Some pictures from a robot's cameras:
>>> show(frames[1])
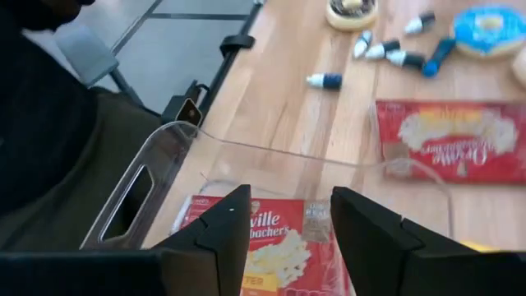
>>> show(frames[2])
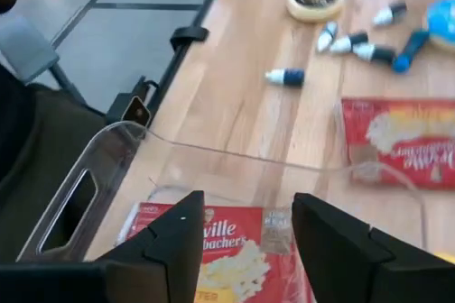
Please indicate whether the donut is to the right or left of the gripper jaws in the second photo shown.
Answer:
right
